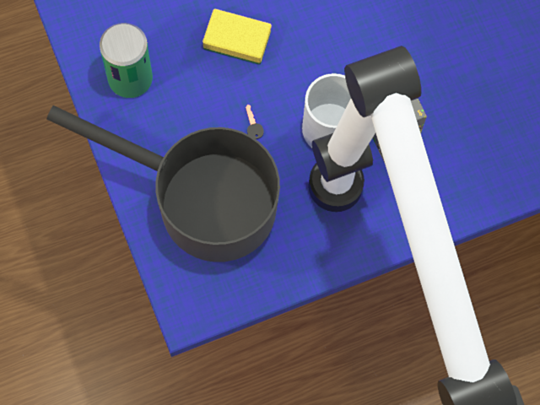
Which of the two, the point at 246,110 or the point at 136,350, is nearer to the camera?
the point at 246,110

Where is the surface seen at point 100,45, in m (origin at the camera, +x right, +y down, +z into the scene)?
(-0.235, -0.218, 1.778)

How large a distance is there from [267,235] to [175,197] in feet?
0.469

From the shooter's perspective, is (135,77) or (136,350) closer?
(135,77)

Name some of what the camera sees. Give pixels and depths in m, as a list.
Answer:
- key (254,126): 1.870 m
- sponge (236,36): 1.889 m

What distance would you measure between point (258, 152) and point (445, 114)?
29.7 cm

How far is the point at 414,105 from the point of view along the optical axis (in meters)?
1.708

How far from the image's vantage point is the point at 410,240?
1362 mm

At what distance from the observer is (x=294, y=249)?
5.954 ft

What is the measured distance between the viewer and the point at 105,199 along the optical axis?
2530 millimetres

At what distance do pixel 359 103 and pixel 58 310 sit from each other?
1234 mm

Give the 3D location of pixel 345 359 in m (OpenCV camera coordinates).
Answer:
(0.144, 0.299, 2.437)

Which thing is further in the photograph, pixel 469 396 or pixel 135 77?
pixel 135 77

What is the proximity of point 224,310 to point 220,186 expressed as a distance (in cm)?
18.3

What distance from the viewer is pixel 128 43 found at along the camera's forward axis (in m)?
1.778

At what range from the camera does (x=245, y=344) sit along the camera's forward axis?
244.3cm

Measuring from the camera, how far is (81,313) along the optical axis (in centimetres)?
245.6

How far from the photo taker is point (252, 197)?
1.834m
